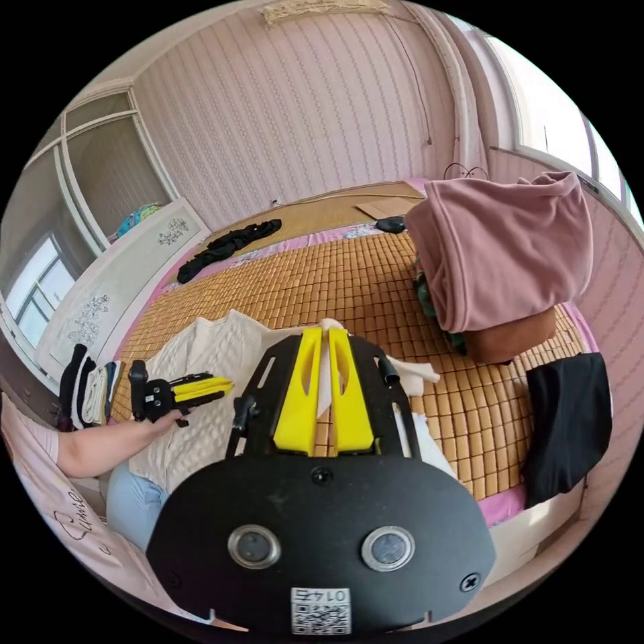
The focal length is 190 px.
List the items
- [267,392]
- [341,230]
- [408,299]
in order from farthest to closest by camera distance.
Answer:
[341,230]
[408,299]
[267,392]

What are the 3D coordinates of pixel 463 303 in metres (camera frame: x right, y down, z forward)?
(0.177, -0.033, 0.196)

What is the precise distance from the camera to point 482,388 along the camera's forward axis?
26.0 cm

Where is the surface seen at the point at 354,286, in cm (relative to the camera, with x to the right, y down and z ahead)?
(9.3, -12.4, 52.4)

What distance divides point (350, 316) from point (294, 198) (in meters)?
1.629

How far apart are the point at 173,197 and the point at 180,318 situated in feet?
5.777

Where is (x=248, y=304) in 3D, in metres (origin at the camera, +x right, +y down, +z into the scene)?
(-0.252, -0.085, 0.616)

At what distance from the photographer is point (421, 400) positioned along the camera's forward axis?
290 millimetres

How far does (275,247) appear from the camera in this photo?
871 millimetres

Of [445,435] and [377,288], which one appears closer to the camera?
[445,435]

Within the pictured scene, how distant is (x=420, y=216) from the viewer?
260mm

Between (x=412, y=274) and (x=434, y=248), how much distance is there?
0.271 m

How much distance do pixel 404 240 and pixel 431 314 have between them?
0.402 metres

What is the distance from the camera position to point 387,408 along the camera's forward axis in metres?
0.068

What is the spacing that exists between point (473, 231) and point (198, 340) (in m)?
0.741

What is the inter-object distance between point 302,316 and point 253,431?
449 mm

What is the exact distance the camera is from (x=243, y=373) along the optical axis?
16.97 inches

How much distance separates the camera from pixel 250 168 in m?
1.270

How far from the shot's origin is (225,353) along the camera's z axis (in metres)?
0.501

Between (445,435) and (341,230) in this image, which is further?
(341,230)

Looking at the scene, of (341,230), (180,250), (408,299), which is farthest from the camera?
(180,250)

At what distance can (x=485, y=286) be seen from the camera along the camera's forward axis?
0.598 feet

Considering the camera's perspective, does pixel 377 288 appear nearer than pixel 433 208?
No
